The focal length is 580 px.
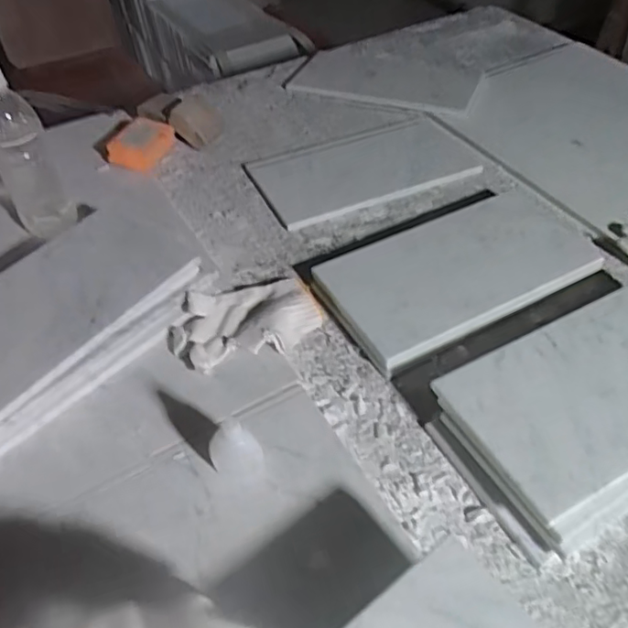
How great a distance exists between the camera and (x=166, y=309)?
61.8 centimetres

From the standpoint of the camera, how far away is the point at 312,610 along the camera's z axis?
425mm

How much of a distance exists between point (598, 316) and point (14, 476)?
577mm

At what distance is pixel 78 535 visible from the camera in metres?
0.484

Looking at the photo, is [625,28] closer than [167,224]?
No

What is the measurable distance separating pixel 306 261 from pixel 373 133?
316 mm

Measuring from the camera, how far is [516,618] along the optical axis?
369 mm

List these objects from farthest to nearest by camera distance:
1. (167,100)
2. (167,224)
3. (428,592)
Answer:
(167,100), (167,224), (428,592)

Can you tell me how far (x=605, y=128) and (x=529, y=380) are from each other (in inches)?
22.51

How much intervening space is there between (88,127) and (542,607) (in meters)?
0.871

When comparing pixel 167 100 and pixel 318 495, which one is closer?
pixel 318 495

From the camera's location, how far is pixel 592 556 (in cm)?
48.4

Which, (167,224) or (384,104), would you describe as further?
(384,104)

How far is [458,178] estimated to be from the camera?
0.823 m

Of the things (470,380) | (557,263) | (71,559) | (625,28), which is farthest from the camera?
(625,28)

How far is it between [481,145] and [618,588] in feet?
2.117

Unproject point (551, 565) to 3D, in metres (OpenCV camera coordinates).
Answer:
(0.195, 0.206, 0.476)

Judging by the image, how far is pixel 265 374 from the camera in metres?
0.584

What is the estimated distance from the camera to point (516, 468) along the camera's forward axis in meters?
0.487

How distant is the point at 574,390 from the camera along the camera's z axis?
534 mm

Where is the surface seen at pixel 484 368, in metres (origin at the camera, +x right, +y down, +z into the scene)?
(0.163, 0.052, 0.555)

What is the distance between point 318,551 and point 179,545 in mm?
114

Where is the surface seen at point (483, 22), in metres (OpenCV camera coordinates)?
(0.347, -0.596, 1.187)
